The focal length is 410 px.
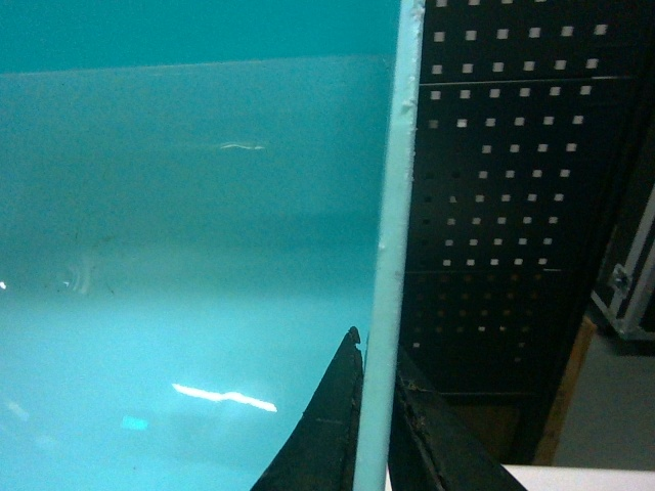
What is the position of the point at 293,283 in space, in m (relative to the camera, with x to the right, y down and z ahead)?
(-0.017, 0.012, 0.167)

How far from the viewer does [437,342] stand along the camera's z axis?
2.443 feet

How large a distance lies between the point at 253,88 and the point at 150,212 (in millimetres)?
71

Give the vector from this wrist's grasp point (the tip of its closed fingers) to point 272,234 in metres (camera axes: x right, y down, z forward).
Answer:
(-0.035, -0.031, 0.072)

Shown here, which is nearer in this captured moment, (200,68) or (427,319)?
(200,68)

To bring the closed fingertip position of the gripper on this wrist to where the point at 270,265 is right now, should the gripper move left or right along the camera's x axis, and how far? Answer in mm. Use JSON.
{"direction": "left", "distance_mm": 35}

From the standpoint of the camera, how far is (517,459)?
84.6 centimetres

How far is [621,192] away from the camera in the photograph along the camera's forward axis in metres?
0.579

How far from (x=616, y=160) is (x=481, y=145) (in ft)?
0.608

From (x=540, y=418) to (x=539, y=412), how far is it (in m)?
0.019

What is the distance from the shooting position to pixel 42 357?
172 millimetres

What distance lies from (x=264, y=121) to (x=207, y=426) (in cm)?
12.6

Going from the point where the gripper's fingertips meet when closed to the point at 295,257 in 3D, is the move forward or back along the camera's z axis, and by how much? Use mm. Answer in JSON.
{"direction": "forward", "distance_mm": 68}

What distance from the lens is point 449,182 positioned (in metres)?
0.595

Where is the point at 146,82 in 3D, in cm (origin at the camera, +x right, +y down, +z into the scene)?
(-8.6, -7.9, 18.8)

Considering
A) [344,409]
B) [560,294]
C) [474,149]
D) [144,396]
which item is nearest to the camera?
[344,409]

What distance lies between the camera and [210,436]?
0.155 metres

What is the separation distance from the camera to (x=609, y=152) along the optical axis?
560 mm

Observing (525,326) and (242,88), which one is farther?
(525,326)

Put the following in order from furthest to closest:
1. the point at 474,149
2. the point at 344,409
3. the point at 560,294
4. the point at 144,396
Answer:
the point at 560,294, the point at 474,149, the point at 144,396, the point at 344,409

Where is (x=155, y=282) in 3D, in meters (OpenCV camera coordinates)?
(-0.077, 0.012, 0.177)

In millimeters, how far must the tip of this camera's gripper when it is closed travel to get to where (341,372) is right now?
20

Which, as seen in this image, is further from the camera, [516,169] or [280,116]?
[516,169]

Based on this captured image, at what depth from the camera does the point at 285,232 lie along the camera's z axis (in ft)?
0.565

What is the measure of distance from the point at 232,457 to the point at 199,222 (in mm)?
95

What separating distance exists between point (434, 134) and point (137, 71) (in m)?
0.446

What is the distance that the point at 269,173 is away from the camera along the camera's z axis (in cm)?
17.6
